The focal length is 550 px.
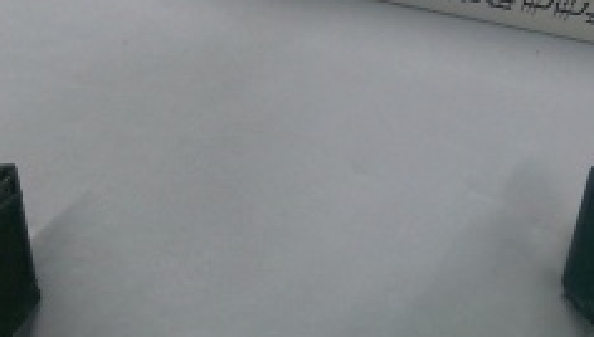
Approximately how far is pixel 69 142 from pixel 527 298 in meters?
0.090

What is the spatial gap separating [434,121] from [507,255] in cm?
3.0

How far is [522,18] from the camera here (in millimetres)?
120

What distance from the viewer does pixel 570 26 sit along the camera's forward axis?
0.120m

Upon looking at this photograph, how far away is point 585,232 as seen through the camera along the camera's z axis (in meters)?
0.082

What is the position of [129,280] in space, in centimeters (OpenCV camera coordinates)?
(-3.0, 2.0, 9.4)

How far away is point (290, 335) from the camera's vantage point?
0.093 metres

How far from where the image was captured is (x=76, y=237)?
97mm

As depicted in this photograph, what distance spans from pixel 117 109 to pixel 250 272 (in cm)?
4.3

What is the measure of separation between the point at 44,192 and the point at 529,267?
0.091 meters

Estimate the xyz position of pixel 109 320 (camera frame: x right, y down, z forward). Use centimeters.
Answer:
(-3.2, 2.6, 9.1)

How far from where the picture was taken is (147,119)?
109 millimetres

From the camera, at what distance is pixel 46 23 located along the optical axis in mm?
117

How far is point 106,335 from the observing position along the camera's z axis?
9.0cm

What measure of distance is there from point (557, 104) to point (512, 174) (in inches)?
0.80

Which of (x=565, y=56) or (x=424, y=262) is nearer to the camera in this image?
(x=424, y=262)

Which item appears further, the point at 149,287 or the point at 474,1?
the point at 474,1

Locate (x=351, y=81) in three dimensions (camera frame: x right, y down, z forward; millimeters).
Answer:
(11, -18, 115)

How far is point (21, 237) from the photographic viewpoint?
79 mm

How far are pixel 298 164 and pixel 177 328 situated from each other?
3.8cm
